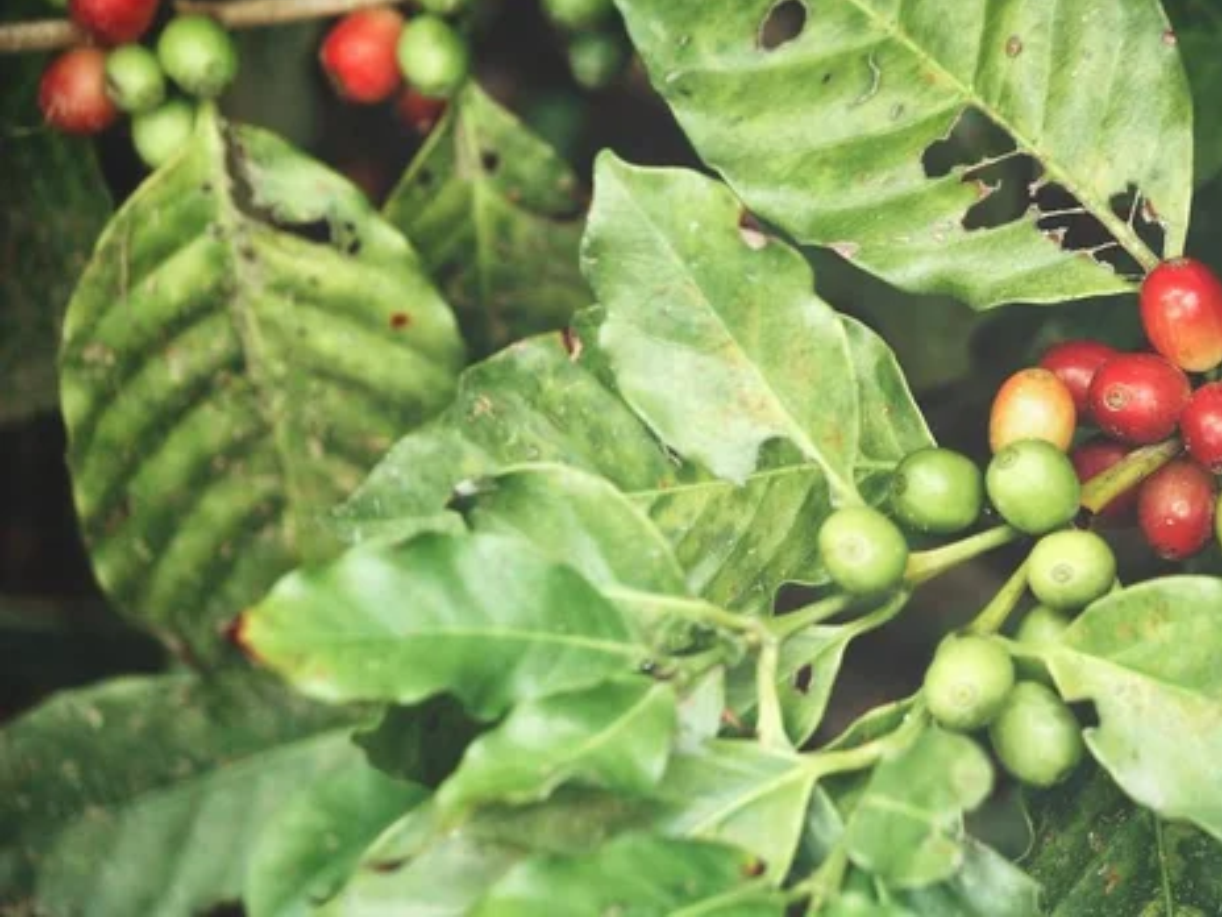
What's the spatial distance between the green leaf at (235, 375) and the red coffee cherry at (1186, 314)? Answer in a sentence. The direct distance between the green leaf at (235, 375) and the red coffee cherry at (1186, 314) works out to 15 cm.
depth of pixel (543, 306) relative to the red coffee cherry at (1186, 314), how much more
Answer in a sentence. Along the optical axis, pixel (543, 306) lies beyond the red coffee cherry at (1186, 314) by 8 cm.
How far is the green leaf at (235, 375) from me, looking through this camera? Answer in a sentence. The scene depth at the green leaf at (235, 375) is 37 cm.
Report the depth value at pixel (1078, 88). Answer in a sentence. The distance between the camera and pixel (1078, 88) comes out to 33 cm.
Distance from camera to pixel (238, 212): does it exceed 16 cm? Yes.
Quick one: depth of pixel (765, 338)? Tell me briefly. Looking through the camera, pixel (765, 338) is about 31 cm away.
